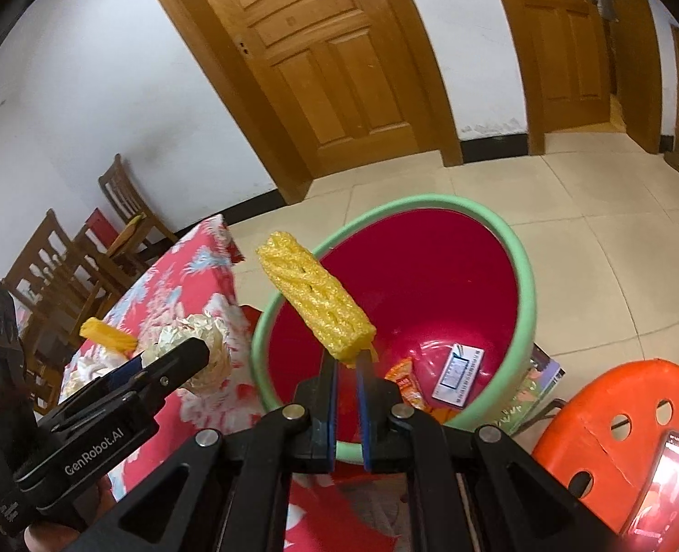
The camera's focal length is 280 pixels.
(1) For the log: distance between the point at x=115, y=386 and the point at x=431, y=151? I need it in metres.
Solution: 1.592 m
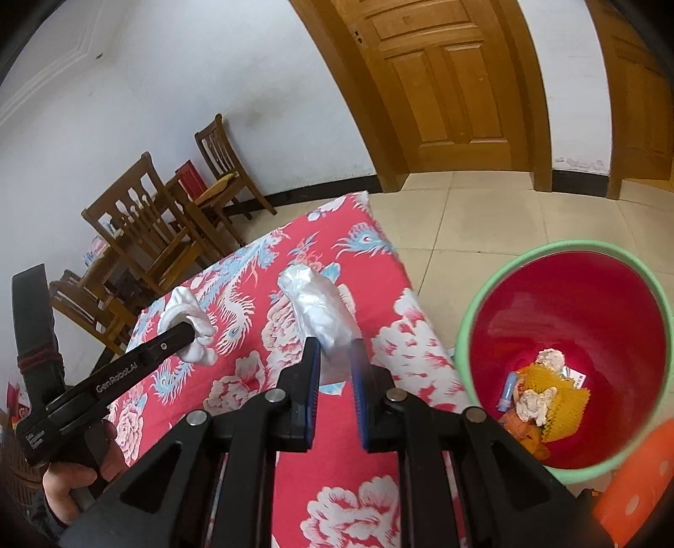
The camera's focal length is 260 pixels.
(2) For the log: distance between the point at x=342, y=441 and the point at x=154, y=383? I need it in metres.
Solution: 0.319 m
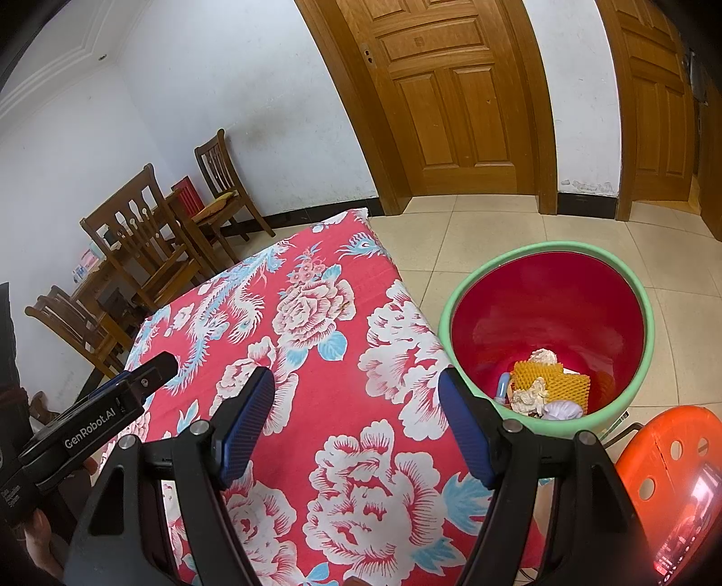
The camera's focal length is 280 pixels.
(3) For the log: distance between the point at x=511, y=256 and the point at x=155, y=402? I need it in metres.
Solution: 0.549 m
